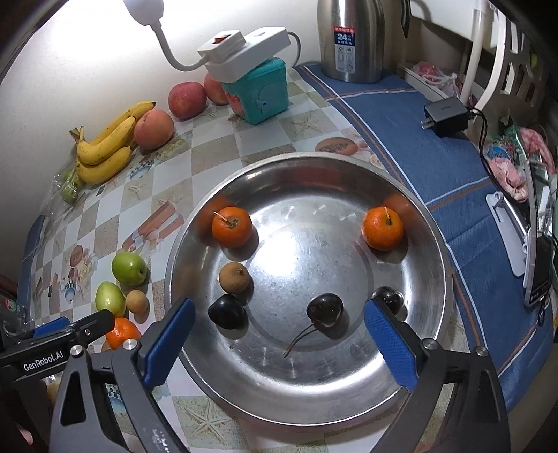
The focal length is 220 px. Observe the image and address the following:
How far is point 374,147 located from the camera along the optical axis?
0.226 metres

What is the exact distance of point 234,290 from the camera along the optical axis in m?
0.168

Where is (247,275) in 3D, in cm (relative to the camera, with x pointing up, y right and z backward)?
(-3.0, -2.5, -17.6)

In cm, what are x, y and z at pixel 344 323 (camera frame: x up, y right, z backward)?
(-6.9, 5.3, -15.9)

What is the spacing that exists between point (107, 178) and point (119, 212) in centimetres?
12.3

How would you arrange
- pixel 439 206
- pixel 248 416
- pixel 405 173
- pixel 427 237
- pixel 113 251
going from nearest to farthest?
pixel 248 416
pixel 427 237
pixel 439 206
pixel 405 173
pixel 113 251

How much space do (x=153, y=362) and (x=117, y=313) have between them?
170 mm

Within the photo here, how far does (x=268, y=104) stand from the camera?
25.3 centimetres

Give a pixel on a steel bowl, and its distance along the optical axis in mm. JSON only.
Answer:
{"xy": [372, 383], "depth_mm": 123}

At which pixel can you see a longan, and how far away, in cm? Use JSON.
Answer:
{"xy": [234, 278], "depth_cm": 16.7}

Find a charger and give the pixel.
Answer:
(445, 115)

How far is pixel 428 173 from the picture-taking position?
0.657 ft

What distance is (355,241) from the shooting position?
185mm

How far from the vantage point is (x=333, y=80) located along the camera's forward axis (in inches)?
12.24

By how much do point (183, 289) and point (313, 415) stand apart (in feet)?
0.480

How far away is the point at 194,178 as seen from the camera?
249 mm

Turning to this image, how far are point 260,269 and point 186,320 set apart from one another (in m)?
0.099

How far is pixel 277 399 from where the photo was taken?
0.130 m

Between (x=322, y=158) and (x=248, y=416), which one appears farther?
(x=322, y=158)

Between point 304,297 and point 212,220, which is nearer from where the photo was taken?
point 304,297

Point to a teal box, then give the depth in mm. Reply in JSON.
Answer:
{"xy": [256, 91], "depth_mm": 226}

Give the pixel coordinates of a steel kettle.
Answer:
[351, 38]
